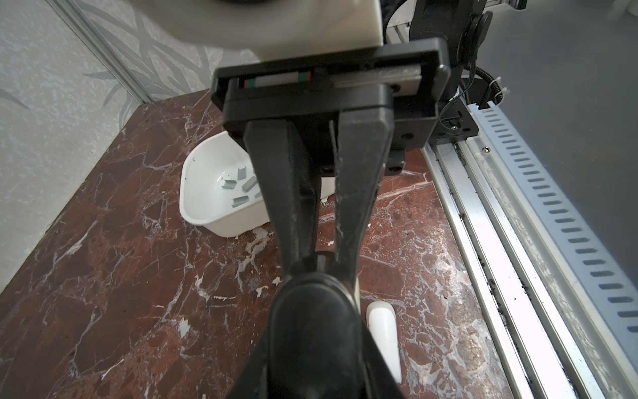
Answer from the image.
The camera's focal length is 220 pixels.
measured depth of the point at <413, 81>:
3.5 in
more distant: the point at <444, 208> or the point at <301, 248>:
the point at <444, 208>
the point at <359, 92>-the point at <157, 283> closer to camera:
the point at <359, 92>
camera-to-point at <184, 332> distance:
10.7 in
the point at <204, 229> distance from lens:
13.9 in
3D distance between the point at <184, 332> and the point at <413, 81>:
13.1 in
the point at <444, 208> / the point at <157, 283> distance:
16.0 in
